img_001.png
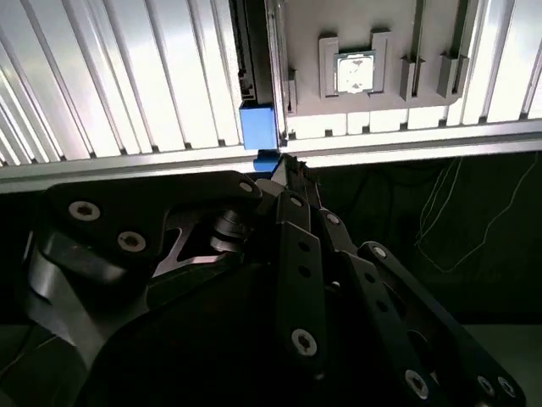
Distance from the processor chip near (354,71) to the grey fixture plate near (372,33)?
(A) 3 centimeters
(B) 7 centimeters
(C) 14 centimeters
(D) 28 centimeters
A
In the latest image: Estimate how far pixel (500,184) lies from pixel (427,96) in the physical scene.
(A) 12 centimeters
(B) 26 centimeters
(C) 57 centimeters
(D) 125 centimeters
D
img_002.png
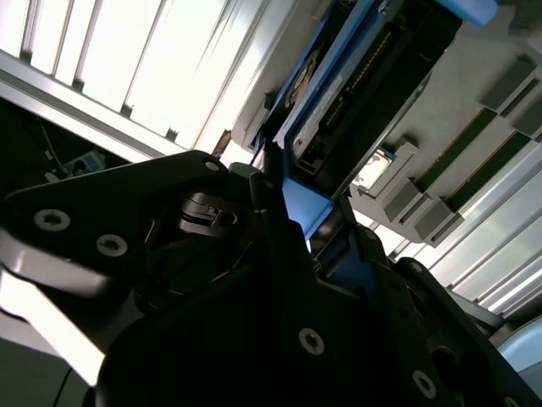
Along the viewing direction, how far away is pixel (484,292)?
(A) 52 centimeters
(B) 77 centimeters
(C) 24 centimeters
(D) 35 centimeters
D
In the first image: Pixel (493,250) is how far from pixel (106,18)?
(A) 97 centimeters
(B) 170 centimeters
B
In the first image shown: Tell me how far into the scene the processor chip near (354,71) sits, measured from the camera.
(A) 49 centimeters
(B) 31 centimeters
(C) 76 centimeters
B
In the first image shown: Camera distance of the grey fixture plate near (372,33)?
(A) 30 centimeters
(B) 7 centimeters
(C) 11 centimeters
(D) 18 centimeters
A
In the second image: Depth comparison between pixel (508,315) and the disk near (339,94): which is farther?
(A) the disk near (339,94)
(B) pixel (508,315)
B
